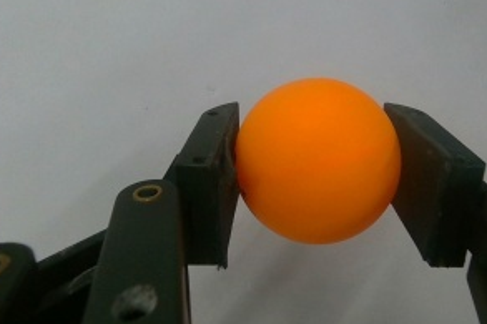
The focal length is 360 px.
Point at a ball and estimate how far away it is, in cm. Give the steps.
Location: (316, 145)
Edge pixels: (318, 78), (318, 243)
Apparent size = 243 − 78 = 165 px
Physical size ≈ 4.1 cm
Depth = focal length × physical size / apparent size = 360 × 4.1 / 165 = 8.9 cm
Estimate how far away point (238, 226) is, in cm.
14.1
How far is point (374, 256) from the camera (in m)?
0.138
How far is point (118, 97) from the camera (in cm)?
16.5
